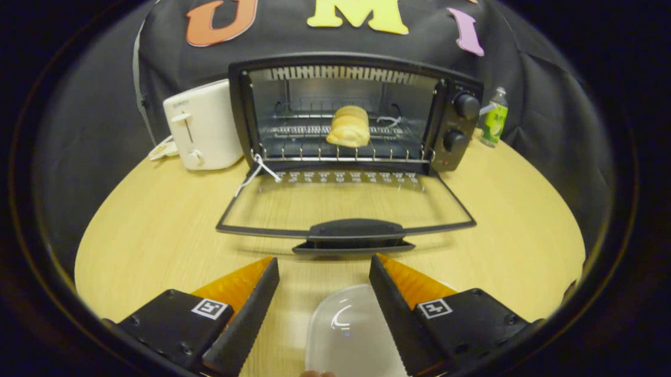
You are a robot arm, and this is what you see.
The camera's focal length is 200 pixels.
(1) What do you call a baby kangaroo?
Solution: A joey
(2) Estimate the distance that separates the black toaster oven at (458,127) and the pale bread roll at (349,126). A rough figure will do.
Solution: roughly 16 cm
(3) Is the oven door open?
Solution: Yes, the oven door is folded down open.
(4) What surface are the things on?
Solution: They are on a light wood-coloured tabletop.
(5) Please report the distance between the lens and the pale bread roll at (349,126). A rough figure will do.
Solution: Roughly 21 cm from the viewpoint.
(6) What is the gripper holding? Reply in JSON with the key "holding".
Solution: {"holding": null}
